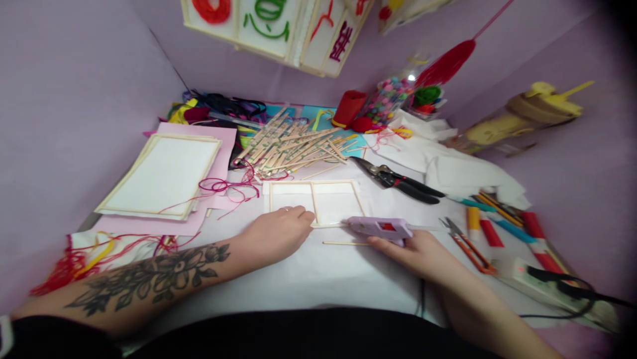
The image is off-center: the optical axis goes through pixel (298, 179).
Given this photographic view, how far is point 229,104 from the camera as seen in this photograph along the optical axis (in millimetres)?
431

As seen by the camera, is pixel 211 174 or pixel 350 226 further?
pixel 211 174

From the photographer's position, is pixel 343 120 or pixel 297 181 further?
pixel 343 120

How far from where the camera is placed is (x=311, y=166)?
0.348 m

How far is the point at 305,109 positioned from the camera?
46.8 centimetres

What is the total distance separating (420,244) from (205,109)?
1.743 ft

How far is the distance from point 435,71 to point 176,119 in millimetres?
508

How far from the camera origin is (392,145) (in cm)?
40.1

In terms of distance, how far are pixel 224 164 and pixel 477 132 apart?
1.767 feet

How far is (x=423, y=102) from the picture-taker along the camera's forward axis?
37.6 centimetres

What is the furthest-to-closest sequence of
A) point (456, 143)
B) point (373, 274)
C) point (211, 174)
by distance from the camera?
point (456, 143)
point (211, 174)
point (373, 274)

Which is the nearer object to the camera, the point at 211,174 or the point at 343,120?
the point at 211,174

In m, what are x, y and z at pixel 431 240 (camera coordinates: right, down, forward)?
(0.181, 0.110, 0.213)

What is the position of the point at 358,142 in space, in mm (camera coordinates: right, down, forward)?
(156, -128, 402)

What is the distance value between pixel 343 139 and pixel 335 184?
0.575ft

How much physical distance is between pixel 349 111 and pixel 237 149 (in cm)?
29.0

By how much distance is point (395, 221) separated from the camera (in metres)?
0.215

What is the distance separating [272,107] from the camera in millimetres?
434

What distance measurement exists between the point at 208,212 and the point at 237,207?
0.049 metres

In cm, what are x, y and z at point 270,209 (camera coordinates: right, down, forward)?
(-5.1, 7.2, 28.6)

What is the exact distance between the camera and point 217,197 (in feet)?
0.943

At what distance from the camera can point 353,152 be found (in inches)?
15.11

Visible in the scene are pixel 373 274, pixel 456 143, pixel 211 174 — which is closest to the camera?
pixel 373 274
